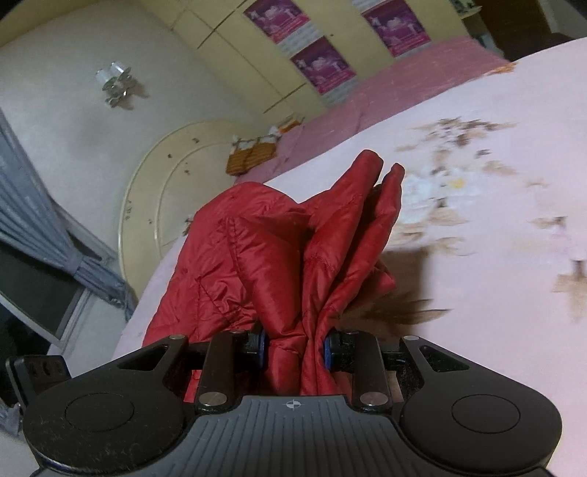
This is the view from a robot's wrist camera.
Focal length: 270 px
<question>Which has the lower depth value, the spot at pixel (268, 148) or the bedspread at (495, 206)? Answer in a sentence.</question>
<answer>When the spot at pixel (268, 148) and the bedspread at (495, 206) are compared by distance to the camera, the closer is the bedspread at (495, 206).</answer>
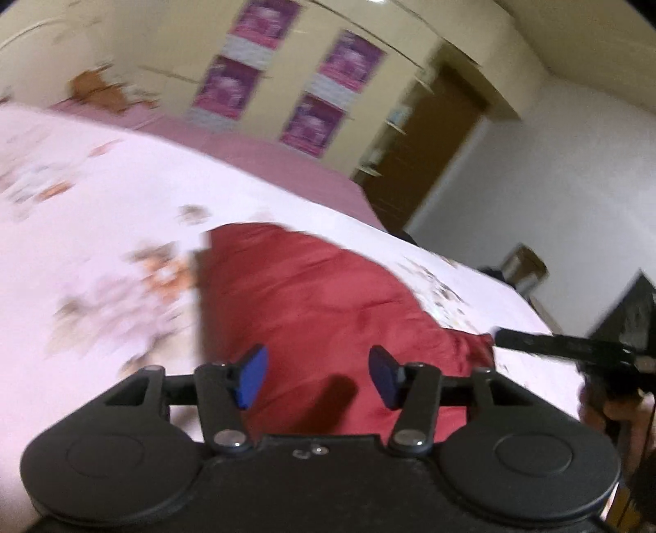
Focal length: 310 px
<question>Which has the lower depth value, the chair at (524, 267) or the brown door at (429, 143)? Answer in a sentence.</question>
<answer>When the chair at (524, 267) and the brown door at (429, 143) are compared by distance to the camera, the closer is the chair.</answer>
